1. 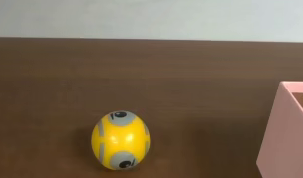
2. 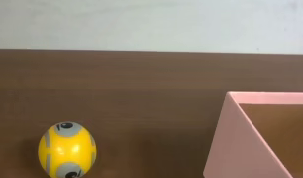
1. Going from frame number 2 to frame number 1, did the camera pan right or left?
Left.
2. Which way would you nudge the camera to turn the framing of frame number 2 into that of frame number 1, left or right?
Left.
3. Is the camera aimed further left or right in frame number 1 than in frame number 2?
Left.
